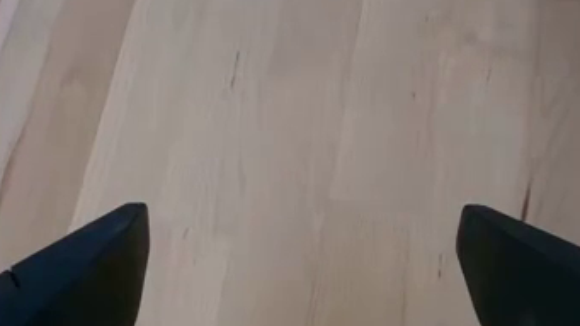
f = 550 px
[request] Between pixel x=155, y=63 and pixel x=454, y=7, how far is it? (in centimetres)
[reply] 17.9 centimeters
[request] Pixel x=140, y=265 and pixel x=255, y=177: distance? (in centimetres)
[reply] 20.1 centimeters
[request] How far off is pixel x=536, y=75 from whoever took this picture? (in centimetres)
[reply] 30.6 centimeters
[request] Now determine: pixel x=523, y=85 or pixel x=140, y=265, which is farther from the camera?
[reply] pixel x=523, y=85
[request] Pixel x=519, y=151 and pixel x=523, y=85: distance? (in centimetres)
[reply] 3.8 centimeters
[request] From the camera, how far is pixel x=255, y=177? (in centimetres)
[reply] 30.5 centimeters
